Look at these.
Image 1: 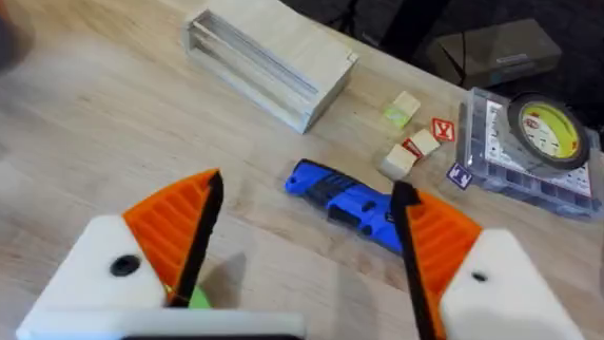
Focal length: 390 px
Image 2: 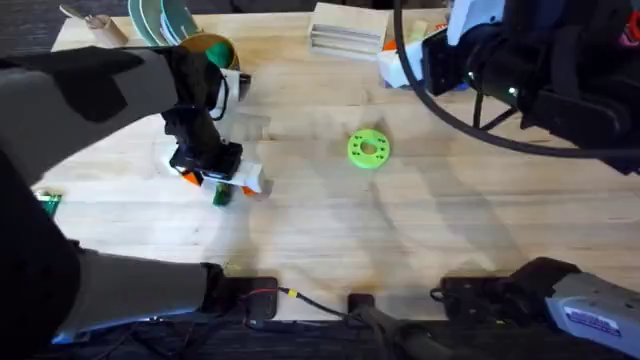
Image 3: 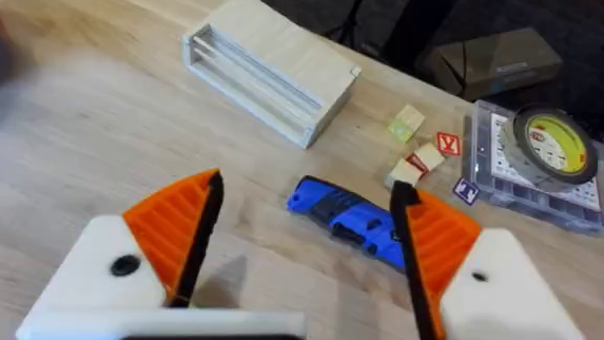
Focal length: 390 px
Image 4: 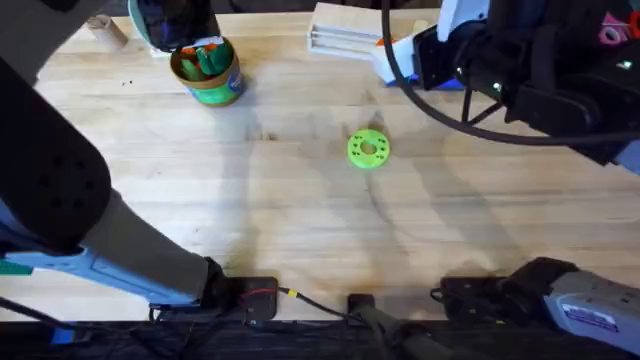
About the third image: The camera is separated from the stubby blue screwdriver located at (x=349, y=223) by 39.4 cm.
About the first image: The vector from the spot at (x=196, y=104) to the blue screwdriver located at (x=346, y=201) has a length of 21.0 cm.
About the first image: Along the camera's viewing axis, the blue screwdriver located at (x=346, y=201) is 40.5 cm out.
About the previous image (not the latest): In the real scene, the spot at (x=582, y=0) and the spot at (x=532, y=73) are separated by 100.7 cm, point to point.
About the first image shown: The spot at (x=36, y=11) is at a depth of 45.9 cm.
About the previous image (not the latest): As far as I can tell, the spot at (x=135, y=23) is 48.9 cm from the camera.
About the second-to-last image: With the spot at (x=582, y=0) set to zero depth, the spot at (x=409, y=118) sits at -192.1 cm.
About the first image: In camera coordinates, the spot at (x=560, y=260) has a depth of 47.7 cm.
